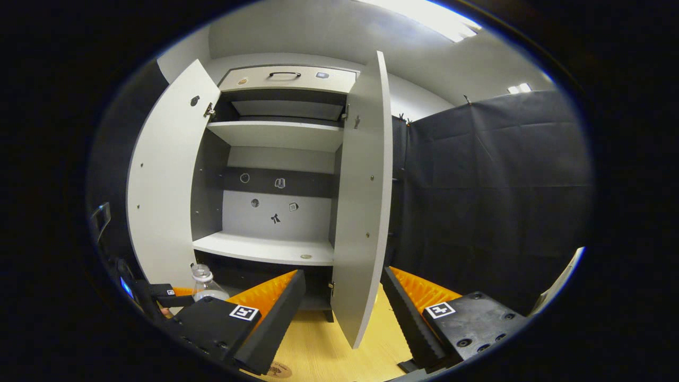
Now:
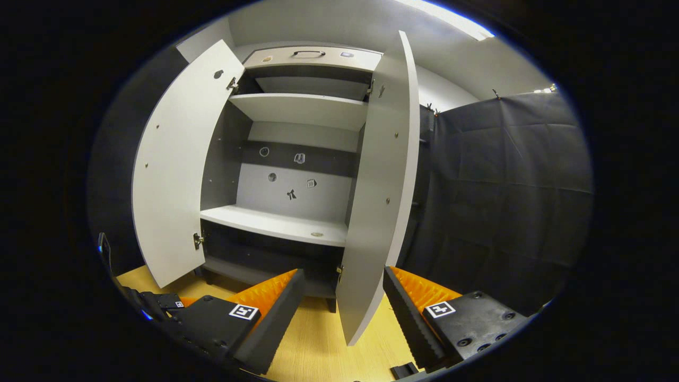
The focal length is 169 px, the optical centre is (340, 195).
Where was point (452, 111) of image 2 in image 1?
[424, 120]
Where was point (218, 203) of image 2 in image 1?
[206, 231]
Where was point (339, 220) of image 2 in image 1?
[324, 239]
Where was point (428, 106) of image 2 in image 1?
[400, 116]
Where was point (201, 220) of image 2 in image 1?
[195, 251]
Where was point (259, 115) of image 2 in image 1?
[237, 140]
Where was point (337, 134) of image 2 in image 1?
[313, 156]
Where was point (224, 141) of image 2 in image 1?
[205, 170]
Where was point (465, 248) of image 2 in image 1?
[446, 250]
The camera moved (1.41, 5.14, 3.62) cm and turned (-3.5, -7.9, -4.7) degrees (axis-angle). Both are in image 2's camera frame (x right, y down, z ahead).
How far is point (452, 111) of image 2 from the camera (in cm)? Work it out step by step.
Same point in image 1: (424, 120)
Lens distortion: too large to triangulate
Estimated depth ≈ 92.4 cm
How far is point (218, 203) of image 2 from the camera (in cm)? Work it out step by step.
Same point in image 1: (206, 231)
Lens distortion: too large to triangulate
Estimated depth ≈ 50.8 cm
